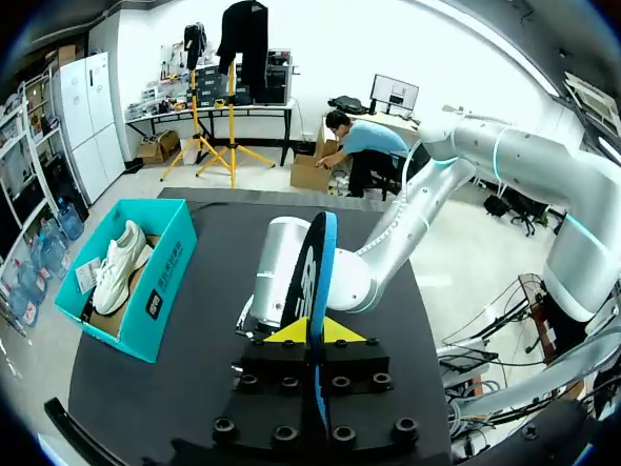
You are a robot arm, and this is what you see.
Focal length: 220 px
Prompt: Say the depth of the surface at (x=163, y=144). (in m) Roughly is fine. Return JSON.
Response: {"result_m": 2.44}

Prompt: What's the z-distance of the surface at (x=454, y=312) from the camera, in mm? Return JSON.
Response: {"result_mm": 1426}

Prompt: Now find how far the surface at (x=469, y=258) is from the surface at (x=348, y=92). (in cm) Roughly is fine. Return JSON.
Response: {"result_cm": 242}

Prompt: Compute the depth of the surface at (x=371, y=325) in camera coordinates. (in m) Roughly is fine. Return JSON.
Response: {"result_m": 0.50}

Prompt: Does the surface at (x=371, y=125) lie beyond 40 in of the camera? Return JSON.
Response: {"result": true}

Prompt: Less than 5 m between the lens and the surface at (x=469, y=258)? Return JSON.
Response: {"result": true}

